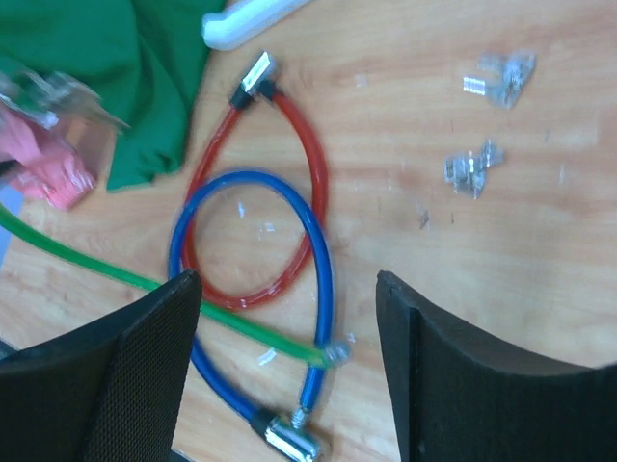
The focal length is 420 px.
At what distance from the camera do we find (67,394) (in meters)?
0.07

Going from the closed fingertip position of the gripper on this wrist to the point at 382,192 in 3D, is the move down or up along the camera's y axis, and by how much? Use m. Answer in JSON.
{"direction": "up", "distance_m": 0.049}

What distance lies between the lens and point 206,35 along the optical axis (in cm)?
46.0

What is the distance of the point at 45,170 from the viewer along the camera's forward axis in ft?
1.70

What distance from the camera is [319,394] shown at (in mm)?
307

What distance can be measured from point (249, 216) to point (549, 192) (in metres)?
0.25

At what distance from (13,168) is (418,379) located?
0.23m

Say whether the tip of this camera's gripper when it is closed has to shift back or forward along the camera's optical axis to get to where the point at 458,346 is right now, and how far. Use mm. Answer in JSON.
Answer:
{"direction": "back", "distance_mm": 68}

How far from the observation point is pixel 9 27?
0.36 metres

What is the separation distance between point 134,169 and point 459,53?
0.37 meters

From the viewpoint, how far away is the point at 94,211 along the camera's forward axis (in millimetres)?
538

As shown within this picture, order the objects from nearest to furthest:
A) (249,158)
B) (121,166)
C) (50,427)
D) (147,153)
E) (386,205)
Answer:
(50,427), (386,205), (249,158), (147,153), (121,166)

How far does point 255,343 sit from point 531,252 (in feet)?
0.72

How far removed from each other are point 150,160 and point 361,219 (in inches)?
10.63

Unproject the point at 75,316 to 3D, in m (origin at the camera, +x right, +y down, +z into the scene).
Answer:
(-0.285, 0.104, 0.502)

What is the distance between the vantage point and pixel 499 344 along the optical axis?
0.281 feet

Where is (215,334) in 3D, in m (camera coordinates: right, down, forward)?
(-0.084, 0.094, 0.375)

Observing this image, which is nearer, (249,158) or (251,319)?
(251,319)

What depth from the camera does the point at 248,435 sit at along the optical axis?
1.083 feet

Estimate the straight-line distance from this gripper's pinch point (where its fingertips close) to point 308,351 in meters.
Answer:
0.17

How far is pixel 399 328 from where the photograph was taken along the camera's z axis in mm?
112

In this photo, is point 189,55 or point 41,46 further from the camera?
point 189,55

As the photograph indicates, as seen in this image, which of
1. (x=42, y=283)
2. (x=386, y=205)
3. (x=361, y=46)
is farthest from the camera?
(x=42, y=283)

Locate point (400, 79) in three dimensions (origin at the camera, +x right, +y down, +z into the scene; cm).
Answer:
(7.6, -12.5, 34.1)

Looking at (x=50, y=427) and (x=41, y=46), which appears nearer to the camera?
(x=50, y=427)

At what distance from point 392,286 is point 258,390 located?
24.8 cm

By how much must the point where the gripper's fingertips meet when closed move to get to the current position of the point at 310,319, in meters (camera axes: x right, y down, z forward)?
(0.009, 0.051, 0.178)
